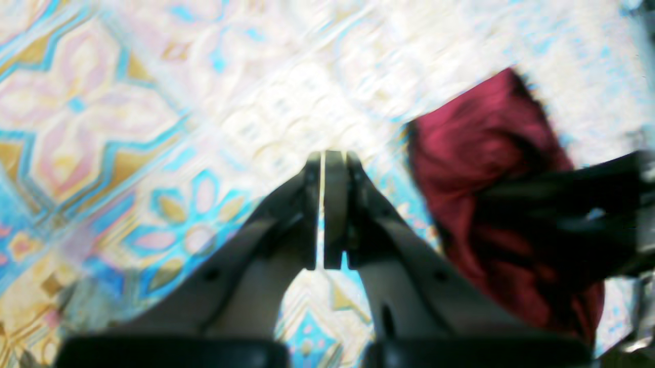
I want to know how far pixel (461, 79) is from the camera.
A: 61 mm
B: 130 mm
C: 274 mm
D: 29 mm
C
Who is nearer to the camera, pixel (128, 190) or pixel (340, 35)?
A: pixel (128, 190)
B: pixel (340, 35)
A
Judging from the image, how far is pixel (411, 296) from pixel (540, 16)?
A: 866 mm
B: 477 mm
B
